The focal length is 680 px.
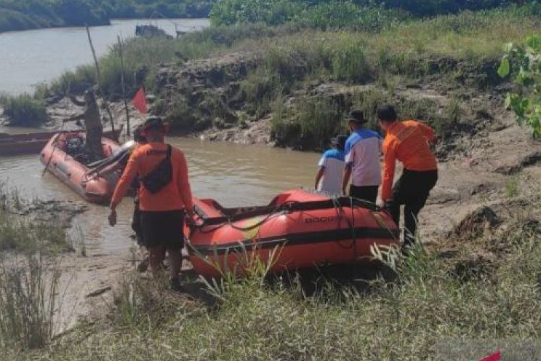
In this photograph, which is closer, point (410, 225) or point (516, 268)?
point (516, 268)

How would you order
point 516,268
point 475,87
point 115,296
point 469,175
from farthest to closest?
point 475,87
point 469,175
point 115,296
point 516,268

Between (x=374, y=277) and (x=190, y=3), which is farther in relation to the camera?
(x=190, y=3)

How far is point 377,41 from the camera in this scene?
1644 centimetres

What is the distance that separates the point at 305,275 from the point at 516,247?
79.7 inches

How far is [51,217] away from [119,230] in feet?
3.39

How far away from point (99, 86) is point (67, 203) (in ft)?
29.5

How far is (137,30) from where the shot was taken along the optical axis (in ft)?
99.1

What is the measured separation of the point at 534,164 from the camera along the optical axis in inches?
412

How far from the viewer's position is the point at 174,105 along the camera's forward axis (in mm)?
16275

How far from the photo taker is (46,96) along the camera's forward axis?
19.4 metres

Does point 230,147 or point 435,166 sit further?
point 230,147

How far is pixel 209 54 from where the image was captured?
18932mm

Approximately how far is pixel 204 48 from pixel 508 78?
9.37 meters

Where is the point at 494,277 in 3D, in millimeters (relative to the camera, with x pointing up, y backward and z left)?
(-644, -4544, -1489)

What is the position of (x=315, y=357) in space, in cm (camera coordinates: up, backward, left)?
(-97, -377, -25)

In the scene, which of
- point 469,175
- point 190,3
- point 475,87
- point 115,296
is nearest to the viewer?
point 115,296

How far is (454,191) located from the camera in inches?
385

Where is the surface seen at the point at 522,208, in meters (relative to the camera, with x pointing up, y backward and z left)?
(-0.27, -6.60, -2.45)

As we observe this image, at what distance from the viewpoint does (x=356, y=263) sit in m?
6.19

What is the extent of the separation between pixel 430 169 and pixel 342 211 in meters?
0.88

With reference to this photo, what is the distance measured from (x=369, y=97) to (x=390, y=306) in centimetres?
940

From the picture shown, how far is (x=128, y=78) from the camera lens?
18.6 metres
